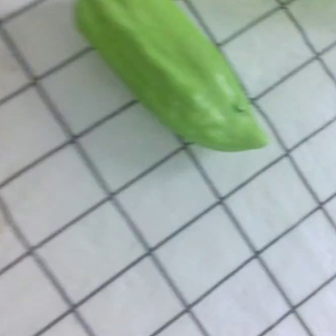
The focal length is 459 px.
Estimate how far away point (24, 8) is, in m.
0.280
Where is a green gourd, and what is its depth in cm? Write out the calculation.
Location: (168, 79)
Edges: (137, 99), (206, 36)
Apparent span = sqrt((206 - 137)^2 + (99 - 36)^2) = 93 px
Real span: about 5.2 cm
Distance from the camera = focal length * real span / apparent span = 459 * 5.2 / 93 = 25.7 cm
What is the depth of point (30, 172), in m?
0.266
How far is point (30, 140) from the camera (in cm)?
26.8
